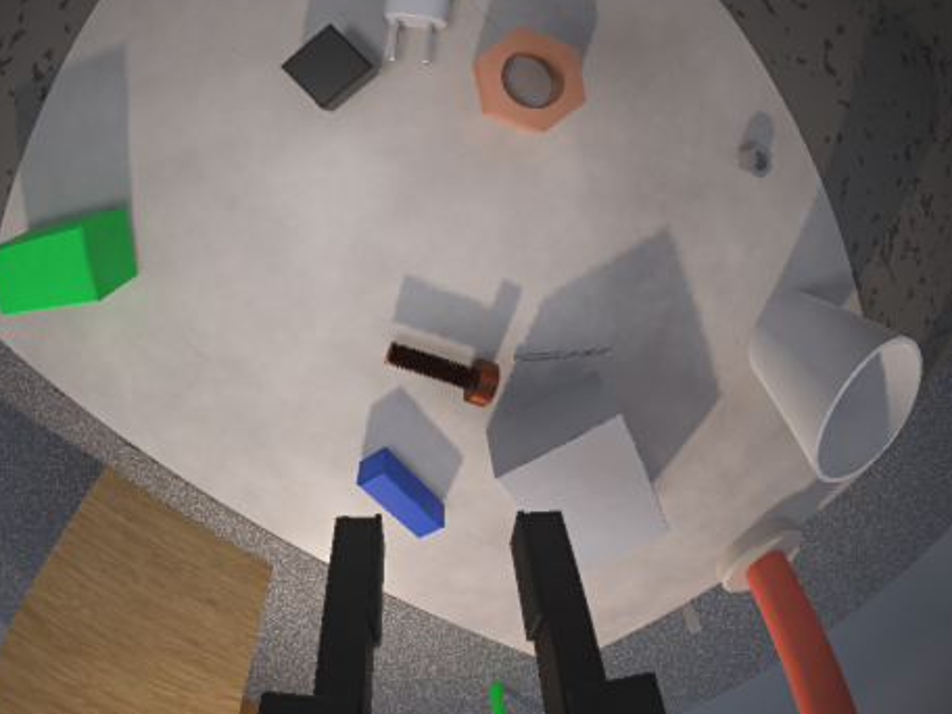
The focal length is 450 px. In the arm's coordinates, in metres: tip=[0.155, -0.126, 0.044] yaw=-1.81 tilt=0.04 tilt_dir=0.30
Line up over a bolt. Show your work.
Bolt: pixel (451, 372)
Spot straight below the gripper: (439, 376)
Gap right in the image ≈ 0.006 m
Gap up in the image ≈ 0.002 m
Image right, in the arm's axes = (cos(yaw), sin(yaw)) = (cos(-1.81), sin(-1.81)) = (-0.237, -0.972)
Image up, in the arm's axes = (-sin(yaw), cos(yaw)) = (0.972, -0.237)
Move = gap right × image right + gap up × image up = 0.006 × (-0.237, -0.972) + 0.002 × (0.972, -0.237) = (0.001, -0.006) m
Target = tip + move = (0.155, -0.126) + (0.001, -0.006) = (0.156, -0.132) m
Distance to move = √(0.001² + (-0.006)²) = 0.006 m
Lined up already (within 0.02 m)? 0.006 < 0.02, so yes
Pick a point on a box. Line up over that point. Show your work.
Box: pixel (579, 470)
Spot straight below the gripper: (439, 376)
Gap right in the image ≈ 0.070 m
Gap up in the image ≈ -0.039 m
Image right, in the arm's axes = (cos(yaw), sin(yaw)) = (cos(-1.81), sin(-1.81)) = (-0.237, -0.972)
Image up, in the arm's axes = (-sin(yaw), cos(yaw)) = (0.972, -0.237)
Move = gap right × image right + gap up × image up = 0.070 × (-0.237, -0.972) + (-0.039) × (0.972, -0.237) = (-0.054, -0.059) m
Target = tip + move = (0.155, -0.126) + (-0.054, -0.059) = (0.101, -0.185) m
Distance to move = √((-0.054)² + (-0.059)²) = 0.080 m
Lined up already (within 0.02 m)? 0.080 ≥ 0.02, so no
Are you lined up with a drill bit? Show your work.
Drill bit: pixel (558, 355)
Spot straight below the gripper: (439, 376)
Gap right in the image ≈ 0.060 m
Gap up in the image ≈ 0.005 m
Image right, in the arm's axes = (cos(yaw), sin(yaw)) = (cos(-1.81), sin(-1.81)) = (-0.237, -0.972)
Image up, in the arm's axes = (-sin(yaw), cos(yaw)) = (0.972, -0.237)
Move = gap right × image right + gap up × image up = 0.060 × (-0.237, -0.972) + 0.005 × (0.972, -0.237) = (-0.009, -0.060) m
Target = tip + move = (0.155, -0.126) + (-0.009, -0.060) = (0.146, -0.186) m
Distance to move = √((-0.009)² + (-0.060)²) = 0.061 m
Lined up (within 0.02 m)? 0.061 ≥ 0.02, so no
